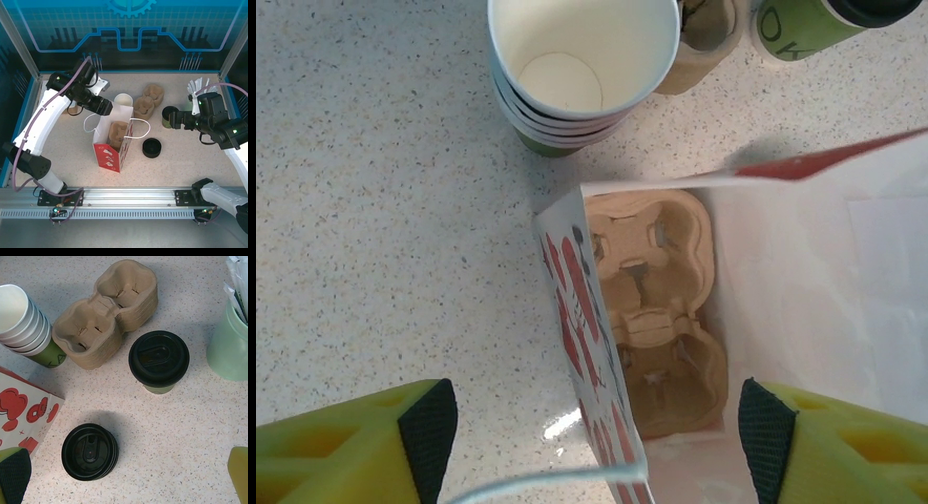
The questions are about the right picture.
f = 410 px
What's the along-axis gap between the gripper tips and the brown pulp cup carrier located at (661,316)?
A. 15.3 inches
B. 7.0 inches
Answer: B
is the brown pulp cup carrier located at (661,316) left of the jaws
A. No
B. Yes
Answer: A
